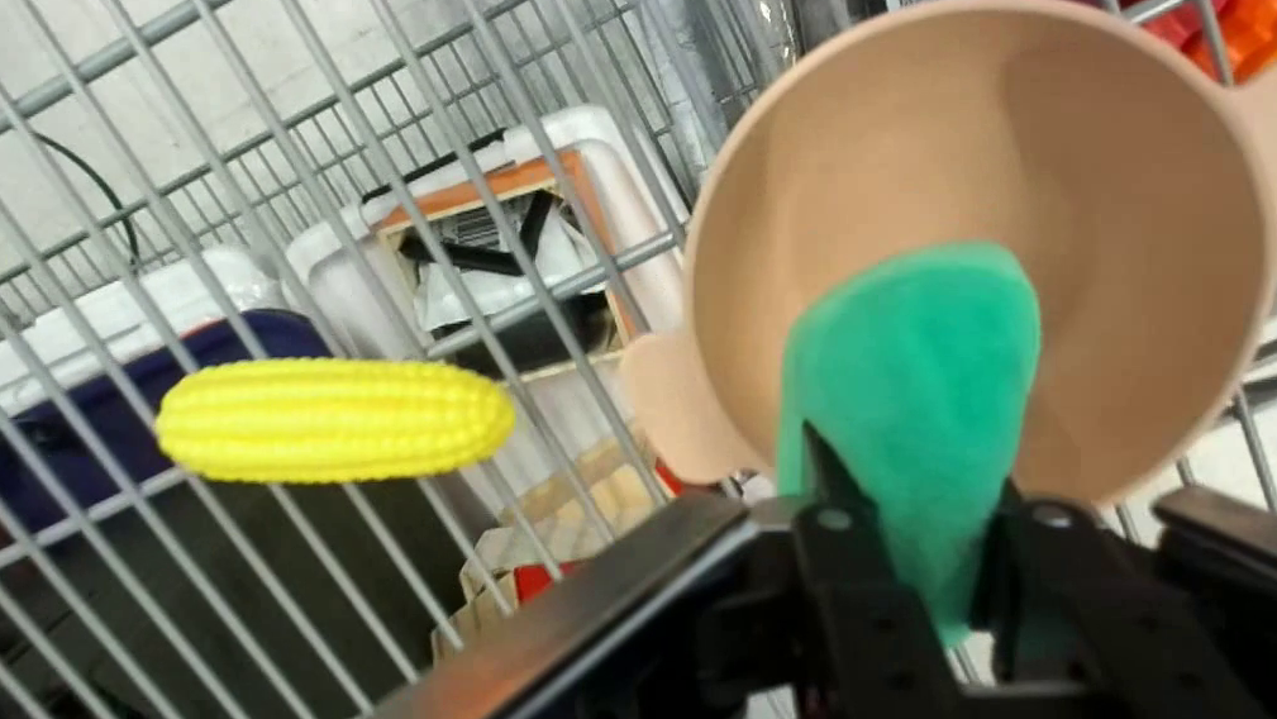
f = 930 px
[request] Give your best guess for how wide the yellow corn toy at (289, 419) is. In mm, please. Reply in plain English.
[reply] In reality, the yellow corn toy at (289, 419) is 32 mm wide.
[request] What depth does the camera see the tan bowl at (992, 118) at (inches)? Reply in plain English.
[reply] The estimated depth of the tan bowl at (992, 118) from the camera is 8.5 in.
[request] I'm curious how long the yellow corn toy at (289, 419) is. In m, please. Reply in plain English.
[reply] Along its longest axis, the yellow corn toy at (289, 419) measures 0.089 m.
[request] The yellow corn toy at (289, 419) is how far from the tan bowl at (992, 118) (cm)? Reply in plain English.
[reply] Straight-line distance, the tan bowl at (992, 118) to the yellow corn toy at (289, 419): 18.8 cm.
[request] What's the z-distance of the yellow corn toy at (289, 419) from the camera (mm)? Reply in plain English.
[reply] In camera coordinates, the yellow corn toy at (289, 419) has a depth of 236 mm.
